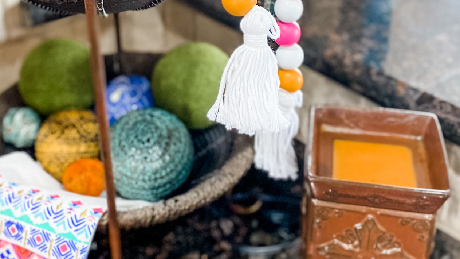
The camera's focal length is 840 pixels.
Camera distance of the spot at (388, 147)? In m, please. 0.769 m
Camera distance of the patterned kitchen towel? In m, please. 0.709 m
Camera distance of the white tassel at pixel (251, 80)? In m, please. 0.599 m
Camera distance of the spot at (339, 38)? In m, please. 0.944 m
Camera distance of the spot at (380, 161)? In m, please. 0.750 m
Camera distance of the spot at (259, 64)? In m, please. 0.596 m
Can you measure the white tassel at pixel (251, 80) to the patterned kitchen towel at pixel (20, 235)? In m, please. 0.253 m
